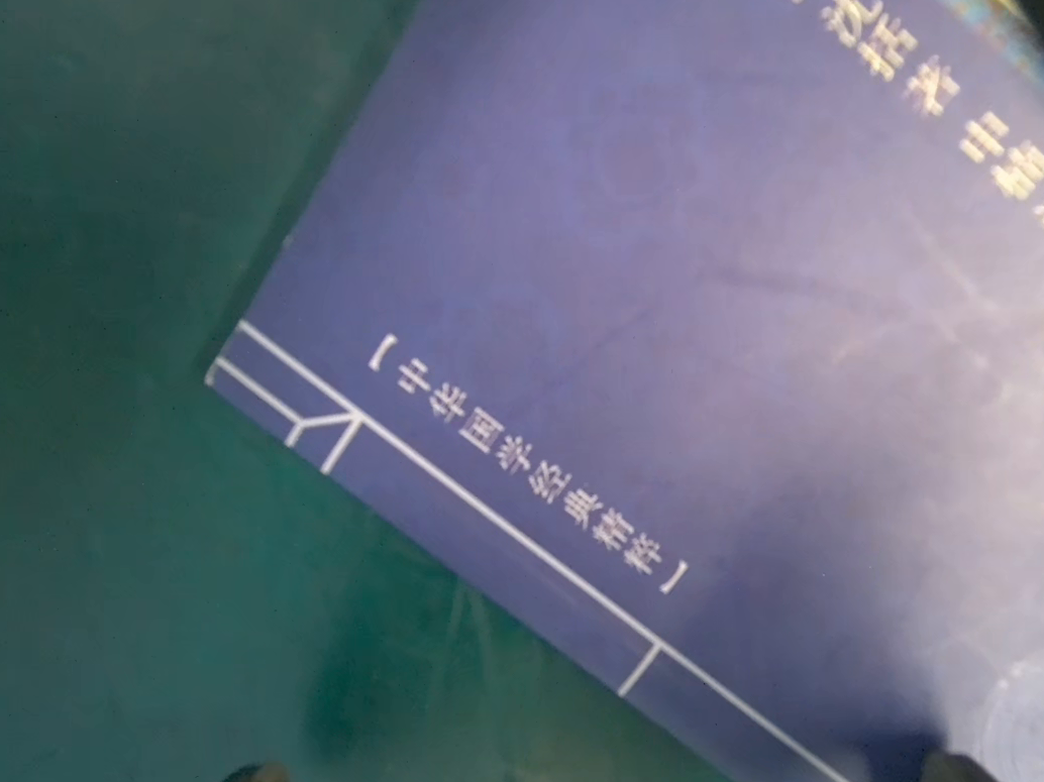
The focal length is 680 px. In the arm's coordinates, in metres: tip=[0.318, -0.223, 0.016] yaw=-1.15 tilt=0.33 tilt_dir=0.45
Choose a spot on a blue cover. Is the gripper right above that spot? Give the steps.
Blue cover: at (833, 415)
Spot straight below the gripper: (612, 704)
Error right in the picture ≈ 0.029 m
Error up in the picture ≈ 0.043 m
Picture right, in the arm's axes = (cos(yaw), sin(yaw)) = (cos(-1.15), sin(-1.15)) = (0.408, -0.913)
Picture up, in the arm's axes = (-sin(yaw), cos(yaw)) = (0.913, 0.408)
Move = error right × picture right + error up × picture up = 0.029 × (0.408, -0.913) + 0.043 × (0.913, 0.408) = (0.051, -0.009) m
New position = tip + move = (0.318, -0.223) + (0.051, -0.009) = (0.369, -0.232) m
Distance to move = √(0.051² + (-0.009)²) = 0.052 m
Lined up (within 0.02 m)? 0.052 ≥ 0.02, so no
